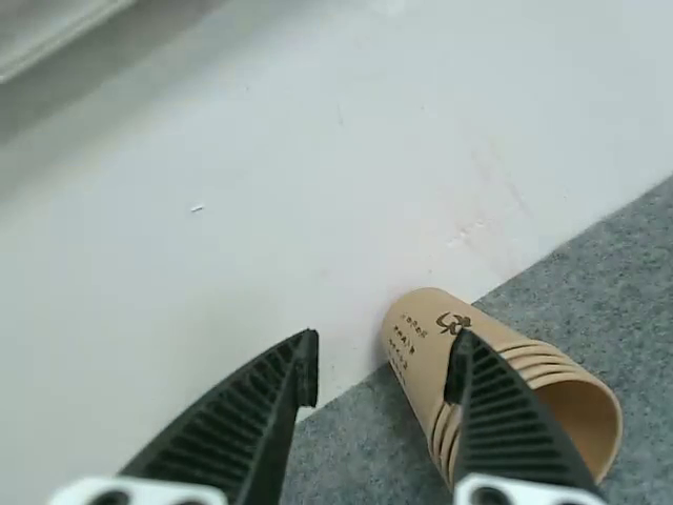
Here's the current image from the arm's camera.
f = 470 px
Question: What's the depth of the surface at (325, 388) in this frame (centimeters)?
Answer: 23.2 cm

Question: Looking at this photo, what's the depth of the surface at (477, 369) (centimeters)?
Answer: 10.7 cm

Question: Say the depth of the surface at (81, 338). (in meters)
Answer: 0.249 m

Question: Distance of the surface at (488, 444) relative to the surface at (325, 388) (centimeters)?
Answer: 15.4 cm

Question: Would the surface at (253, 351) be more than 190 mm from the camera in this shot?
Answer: yes

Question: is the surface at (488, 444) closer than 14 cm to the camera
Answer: yes

